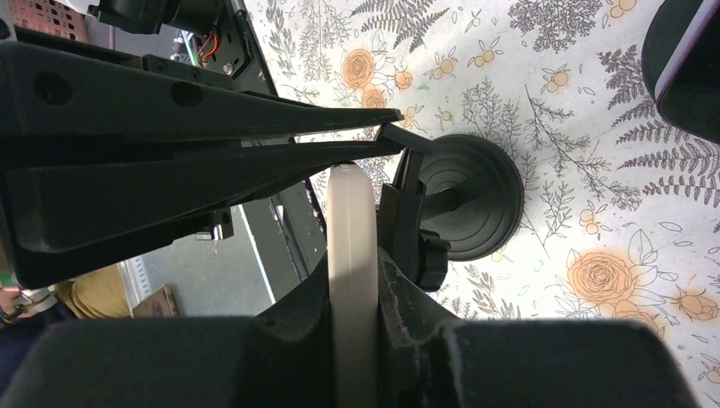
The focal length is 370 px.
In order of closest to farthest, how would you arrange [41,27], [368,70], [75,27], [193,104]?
[193,104], [368,70], [41,27], [75,27]

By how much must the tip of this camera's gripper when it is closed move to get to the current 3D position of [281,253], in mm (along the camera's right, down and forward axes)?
(-104, 40, 320)

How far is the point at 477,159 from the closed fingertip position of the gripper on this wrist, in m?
0.192

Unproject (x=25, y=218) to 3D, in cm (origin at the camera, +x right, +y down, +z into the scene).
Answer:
(-8.2, 0.2, 8.9)

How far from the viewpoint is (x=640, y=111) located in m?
0.250

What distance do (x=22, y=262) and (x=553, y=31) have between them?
1.081 ft

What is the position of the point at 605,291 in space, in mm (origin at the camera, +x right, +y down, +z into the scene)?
(182, 62, 273)

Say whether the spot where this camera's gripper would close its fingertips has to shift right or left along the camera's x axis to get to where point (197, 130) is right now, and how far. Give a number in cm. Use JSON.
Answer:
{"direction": "left", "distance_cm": 5.1}

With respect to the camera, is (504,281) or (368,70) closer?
(504,281)

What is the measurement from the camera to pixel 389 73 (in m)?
0.360

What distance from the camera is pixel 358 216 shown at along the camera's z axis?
0.089 meters

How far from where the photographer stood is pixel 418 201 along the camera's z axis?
0.165 meters

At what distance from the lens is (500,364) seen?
0.104 ft

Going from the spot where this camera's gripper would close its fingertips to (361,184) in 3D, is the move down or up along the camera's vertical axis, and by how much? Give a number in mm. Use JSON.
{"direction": "up", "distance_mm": 24}

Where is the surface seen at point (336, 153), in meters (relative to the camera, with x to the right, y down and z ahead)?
(-0.010, -0.021, 0.139)

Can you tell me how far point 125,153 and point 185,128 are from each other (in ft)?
0.064

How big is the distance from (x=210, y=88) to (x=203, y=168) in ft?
0.084

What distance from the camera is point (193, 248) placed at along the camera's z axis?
1.936 feet

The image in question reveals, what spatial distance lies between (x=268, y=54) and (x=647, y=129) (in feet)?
1.302

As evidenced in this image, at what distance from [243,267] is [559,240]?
402 mm

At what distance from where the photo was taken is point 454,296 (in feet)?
1.126

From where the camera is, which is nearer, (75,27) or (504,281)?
(504,281)

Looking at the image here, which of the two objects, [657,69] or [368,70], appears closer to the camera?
[657,69]

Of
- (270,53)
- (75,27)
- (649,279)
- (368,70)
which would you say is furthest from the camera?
(75,27)

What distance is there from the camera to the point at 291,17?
42.6 centimetres

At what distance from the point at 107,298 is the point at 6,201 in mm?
1045

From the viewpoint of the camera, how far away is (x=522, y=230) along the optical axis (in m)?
0.303
